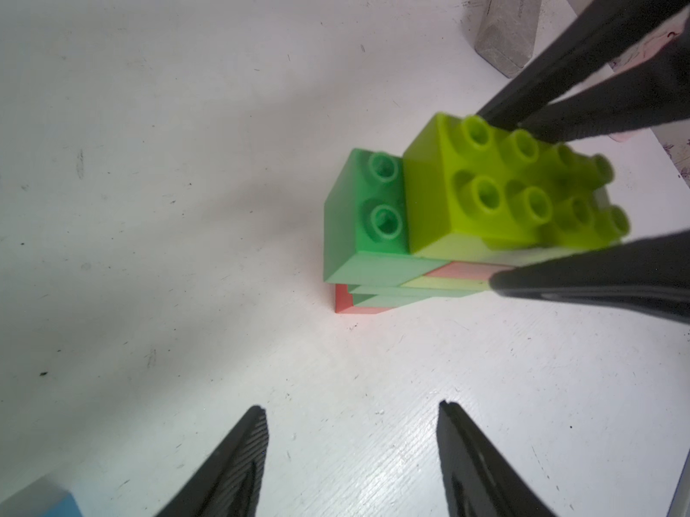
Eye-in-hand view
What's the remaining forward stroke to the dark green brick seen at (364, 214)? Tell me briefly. 0.017 m ahead.
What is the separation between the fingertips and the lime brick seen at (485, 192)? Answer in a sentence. Distance is 0.076 m.
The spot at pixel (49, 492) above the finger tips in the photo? No.
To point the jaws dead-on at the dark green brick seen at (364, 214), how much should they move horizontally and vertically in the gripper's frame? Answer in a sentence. Go 0.002 m right and 0.060 m up.
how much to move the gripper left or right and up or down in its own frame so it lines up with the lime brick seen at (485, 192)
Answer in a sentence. The gripper should go 0.033 m right and 0.068 m up.
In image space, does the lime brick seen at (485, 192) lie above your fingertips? Yes.
